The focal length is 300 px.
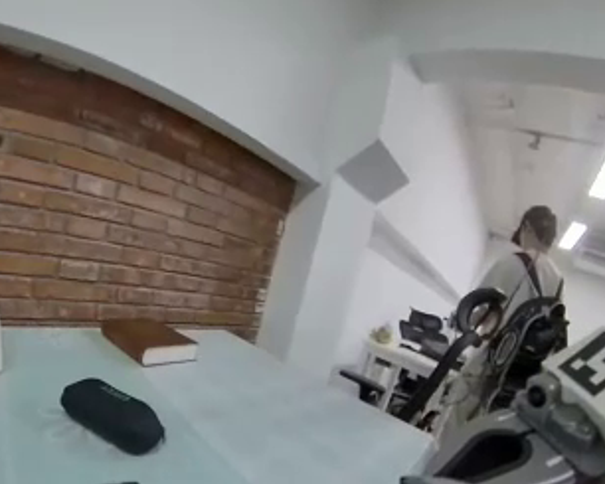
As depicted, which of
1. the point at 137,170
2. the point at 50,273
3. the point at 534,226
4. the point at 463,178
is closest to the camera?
the point at 50,273

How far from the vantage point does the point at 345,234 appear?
4.320 feet

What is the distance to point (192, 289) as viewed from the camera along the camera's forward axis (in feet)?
3.250

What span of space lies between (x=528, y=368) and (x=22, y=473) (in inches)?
54.77

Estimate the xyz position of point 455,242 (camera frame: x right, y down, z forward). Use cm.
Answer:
(158.2, -6.2, 304.3)

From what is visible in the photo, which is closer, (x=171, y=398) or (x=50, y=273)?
(x=171, y=398)

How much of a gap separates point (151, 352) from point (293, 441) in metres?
0.354

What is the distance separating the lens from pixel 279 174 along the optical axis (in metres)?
1.264

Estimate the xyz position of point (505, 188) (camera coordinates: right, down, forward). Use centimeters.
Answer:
(290.6, -92.2, 413.3)

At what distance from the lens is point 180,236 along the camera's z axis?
0.941 m

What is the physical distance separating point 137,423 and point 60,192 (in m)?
0.661

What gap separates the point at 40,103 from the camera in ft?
1.941

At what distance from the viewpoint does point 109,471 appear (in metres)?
0.222

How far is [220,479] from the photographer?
0.270m

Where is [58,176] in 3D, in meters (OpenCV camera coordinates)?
(-0.596, -0.206, 0.643)

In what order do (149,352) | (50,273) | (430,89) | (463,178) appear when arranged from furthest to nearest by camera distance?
1. (463,178)
2. (430,89)
3. (50,273)
4. (149,352)

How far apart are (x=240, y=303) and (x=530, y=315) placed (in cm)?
111.7

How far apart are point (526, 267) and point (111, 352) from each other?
1.463 m

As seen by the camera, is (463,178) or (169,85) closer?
(169,85)

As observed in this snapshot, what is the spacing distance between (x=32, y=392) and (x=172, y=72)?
0.786 meters

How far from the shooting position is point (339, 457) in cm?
39.1

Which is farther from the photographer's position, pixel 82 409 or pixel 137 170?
pixel 137 170

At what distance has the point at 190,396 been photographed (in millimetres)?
472
